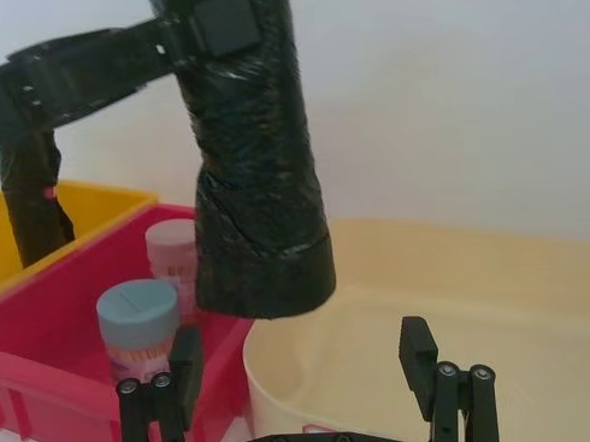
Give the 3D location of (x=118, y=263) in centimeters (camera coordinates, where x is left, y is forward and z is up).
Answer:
(15.9, 42.3, -3.8)

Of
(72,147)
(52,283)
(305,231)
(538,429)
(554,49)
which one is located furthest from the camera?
(72,147)

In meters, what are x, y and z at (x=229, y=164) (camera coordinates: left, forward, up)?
(0.025, 0.179, 0.021)

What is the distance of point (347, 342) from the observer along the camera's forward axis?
15.35 inches

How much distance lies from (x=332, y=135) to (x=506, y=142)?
0.539ft

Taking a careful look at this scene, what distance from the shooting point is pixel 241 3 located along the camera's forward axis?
154mm

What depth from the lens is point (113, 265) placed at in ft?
1.366

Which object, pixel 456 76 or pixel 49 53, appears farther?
pixel 456 76

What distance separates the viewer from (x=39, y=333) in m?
0.345

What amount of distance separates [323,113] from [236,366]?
290 mm

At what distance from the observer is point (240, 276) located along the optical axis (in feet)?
0.637

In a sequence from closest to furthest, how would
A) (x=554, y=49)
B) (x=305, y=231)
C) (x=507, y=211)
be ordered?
1. (x=305, y=231)
2. (x=554, y=49)
3. (x=507, y=211)

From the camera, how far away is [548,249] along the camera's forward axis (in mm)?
406

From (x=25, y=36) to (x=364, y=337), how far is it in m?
0.521

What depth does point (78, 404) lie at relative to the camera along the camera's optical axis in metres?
0.234

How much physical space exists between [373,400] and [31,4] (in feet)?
1.836

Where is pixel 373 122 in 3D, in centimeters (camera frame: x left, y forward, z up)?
(-7.8, 47.2, 9.7)

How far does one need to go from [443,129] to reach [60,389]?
382 mm

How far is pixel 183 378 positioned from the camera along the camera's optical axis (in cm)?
14.6

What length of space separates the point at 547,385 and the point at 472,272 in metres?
0.112

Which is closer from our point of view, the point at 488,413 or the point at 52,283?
the point at 488,413

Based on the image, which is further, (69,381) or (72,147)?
(72,147)

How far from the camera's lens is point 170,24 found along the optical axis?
0.153 meters
